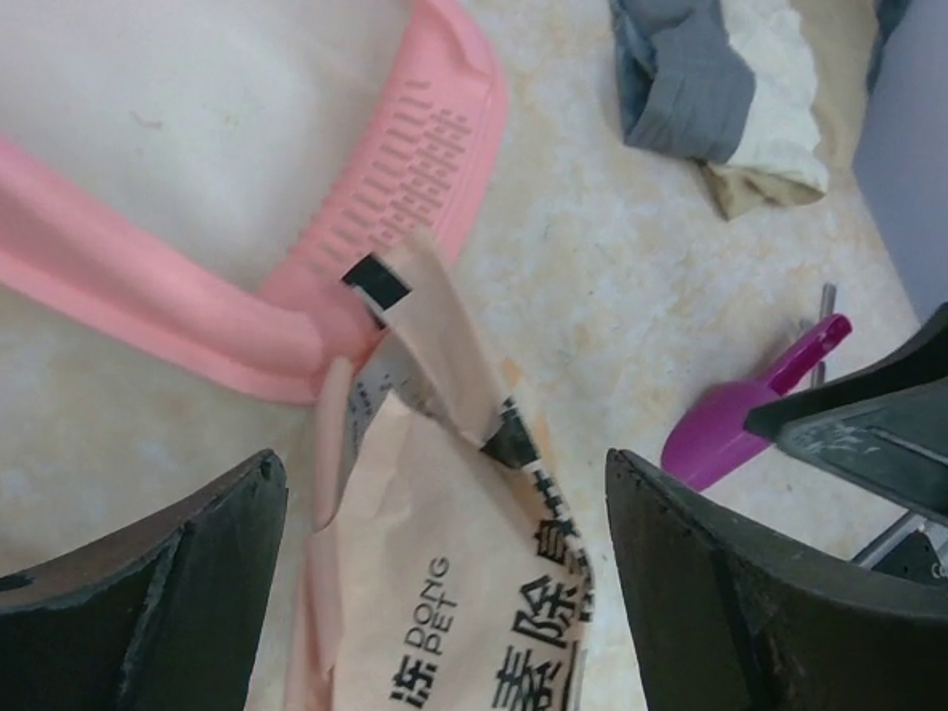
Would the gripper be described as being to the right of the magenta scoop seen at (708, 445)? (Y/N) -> N
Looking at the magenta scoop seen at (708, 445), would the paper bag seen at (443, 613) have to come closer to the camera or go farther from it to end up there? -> farther
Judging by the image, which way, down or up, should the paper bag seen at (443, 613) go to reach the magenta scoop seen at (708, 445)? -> up
